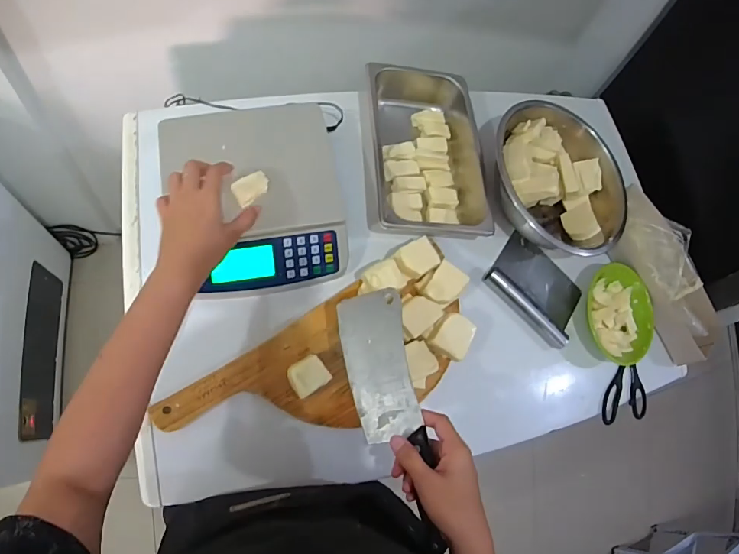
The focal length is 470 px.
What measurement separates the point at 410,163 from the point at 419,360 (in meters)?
0.28

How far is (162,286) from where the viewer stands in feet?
1.22

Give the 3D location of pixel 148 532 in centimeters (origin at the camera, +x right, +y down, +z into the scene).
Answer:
(-23.5, 30.3, 44.2)

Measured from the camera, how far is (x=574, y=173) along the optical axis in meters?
0.68

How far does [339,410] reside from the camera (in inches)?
21.30

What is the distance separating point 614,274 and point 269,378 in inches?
21.34

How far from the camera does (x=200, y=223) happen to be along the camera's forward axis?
0.42 metres

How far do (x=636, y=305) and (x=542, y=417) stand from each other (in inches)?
9.51

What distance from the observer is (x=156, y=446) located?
1.568 feet

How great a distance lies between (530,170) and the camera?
25.43 inches

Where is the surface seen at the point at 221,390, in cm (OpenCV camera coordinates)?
(-16.5, 13.2, 50.8)

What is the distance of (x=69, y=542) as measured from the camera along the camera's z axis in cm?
20.4

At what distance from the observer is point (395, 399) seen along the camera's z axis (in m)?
0.45

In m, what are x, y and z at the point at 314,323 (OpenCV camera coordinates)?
(-0.067, 0.056, 0.566)

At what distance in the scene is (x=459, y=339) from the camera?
1.822 feet

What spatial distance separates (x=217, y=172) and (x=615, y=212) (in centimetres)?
57.9
